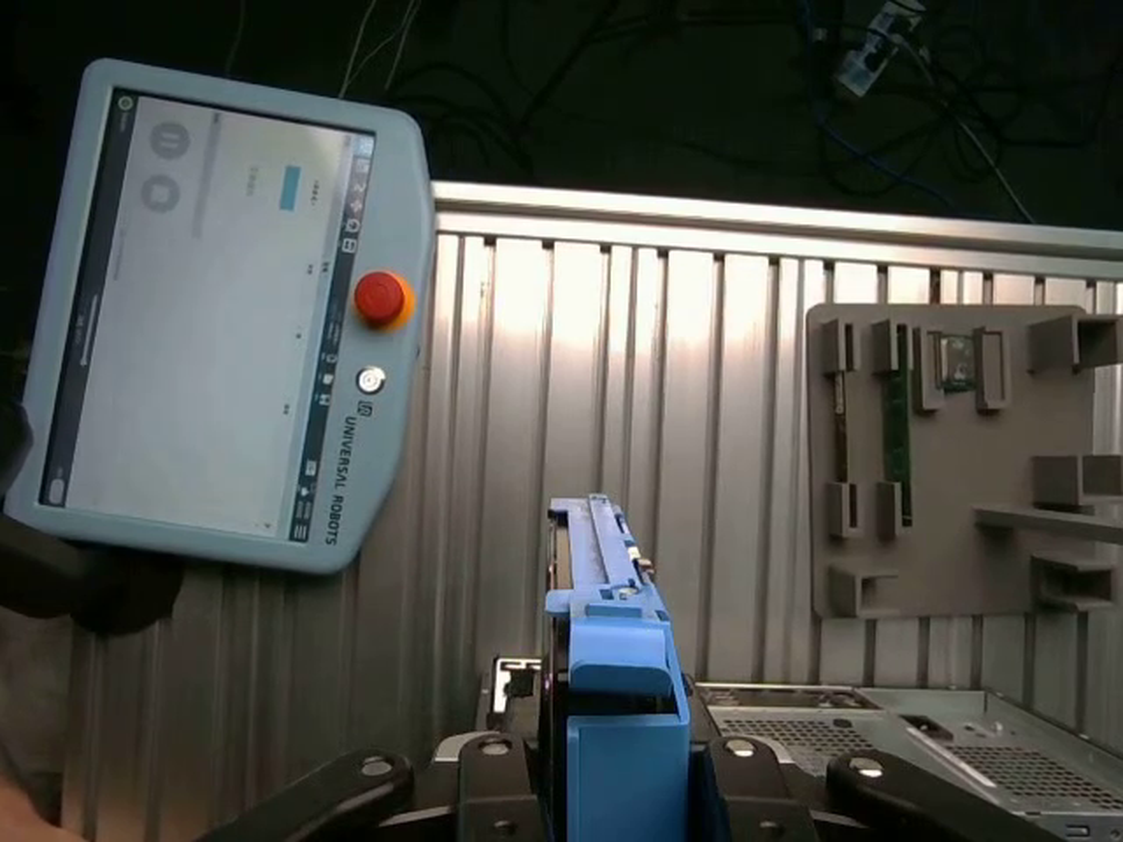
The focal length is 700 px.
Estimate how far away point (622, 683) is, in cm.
10.9
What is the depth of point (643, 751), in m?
0.110
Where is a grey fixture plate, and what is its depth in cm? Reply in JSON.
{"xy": [958, 456], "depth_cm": 48.0}
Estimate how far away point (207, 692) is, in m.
0.450
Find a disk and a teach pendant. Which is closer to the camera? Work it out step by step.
Disk: pixel (604, 660), depth ≈ 10.9 cm
Teach pendant: pixel (209, 318), depth ≈ 42.8 cm
Depths: 10.9 < 42.8
Closer to the camera: disk
